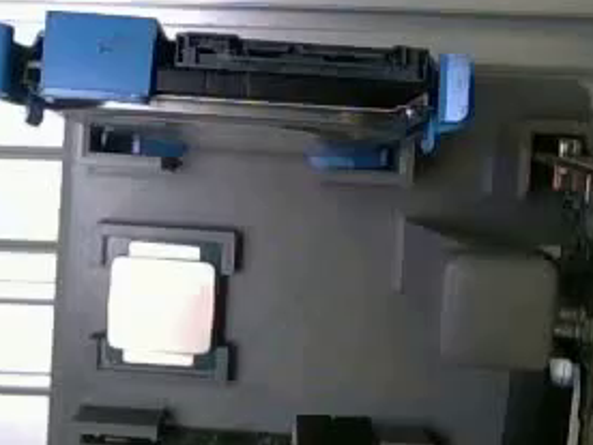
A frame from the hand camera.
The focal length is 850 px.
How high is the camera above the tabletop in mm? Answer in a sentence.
It's 360 millimetres up.

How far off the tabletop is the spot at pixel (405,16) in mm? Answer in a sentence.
Its height is 0 millimetres.

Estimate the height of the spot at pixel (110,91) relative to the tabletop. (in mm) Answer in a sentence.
Its height is 163 millimetres.

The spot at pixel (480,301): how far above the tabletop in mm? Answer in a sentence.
Its height is 146 millimetres.

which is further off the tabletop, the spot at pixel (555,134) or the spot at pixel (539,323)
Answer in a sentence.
It's the spot at pixel (539,323).

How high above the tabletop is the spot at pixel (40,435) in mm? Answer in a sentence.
It's 0 millimetres up.

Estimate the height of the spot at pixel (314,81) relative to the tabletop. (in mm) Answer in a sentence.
It's 157 millimetres up.

